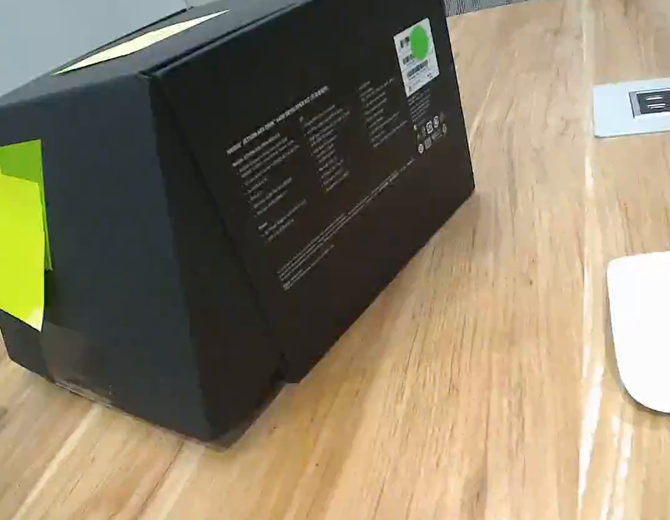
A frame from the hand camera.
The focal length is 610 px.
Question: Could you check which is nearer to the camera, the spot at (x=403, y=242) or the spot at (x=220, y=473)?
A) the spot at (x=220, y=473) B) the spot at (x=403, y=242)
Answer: A) the spot at (x=220, y=473)

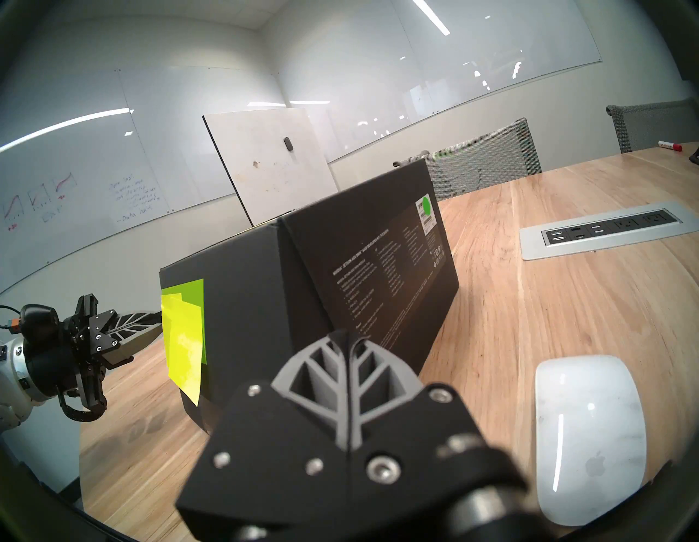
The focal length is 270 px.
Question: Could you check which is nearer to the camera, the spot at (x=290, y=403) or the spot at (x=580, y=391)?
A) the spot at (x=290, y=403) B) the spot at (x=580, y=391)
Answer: A) the spot at (x=290, y=403)

